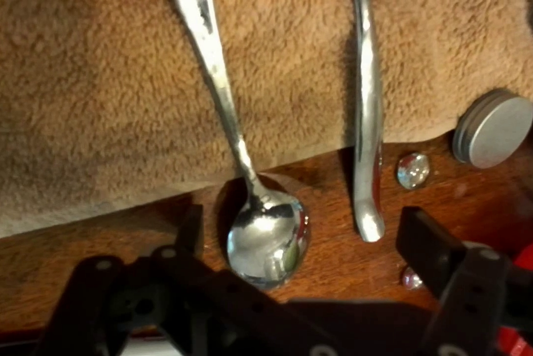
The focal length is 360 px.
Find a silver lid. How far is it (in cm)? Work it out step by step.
Pixel: (494, 129)
Edges: (473, 165), (510, 91)
Apparent span = sqrt((510 - 473)**2 + (165 - 91)**2) = 83 px
Actual span ~ 4.2 cm
Depth = focal length * actual span / apparent span = 360 * 4.2 / 83 = 18.2 cm
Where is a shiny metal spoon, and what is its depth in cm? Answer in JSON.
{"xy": [264, 242], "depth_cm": 17.3}
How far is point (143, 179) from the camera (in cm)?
14.4
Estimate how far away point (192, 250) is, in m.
0.13
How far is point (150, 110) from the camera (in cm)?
13.5
